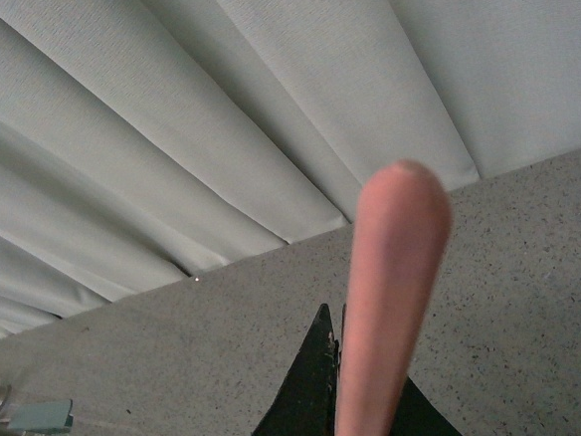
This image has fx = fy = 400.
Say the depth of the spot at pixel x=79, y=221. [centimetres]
I'd say 49cm.
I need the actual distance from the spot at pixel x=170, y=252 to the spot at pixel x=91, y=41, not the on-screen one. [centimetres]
Just about 33cm.
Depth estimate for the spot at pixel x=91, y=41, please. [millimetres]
Maybe 266mm.
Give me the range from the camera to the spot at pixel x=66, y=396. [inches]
Somewhere near 23in.
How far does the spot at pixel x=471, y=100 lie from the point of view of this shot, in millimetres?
Roughly 323mm from the viewpoint.
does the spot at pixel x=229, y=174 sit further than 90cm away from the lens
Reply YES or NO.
NO
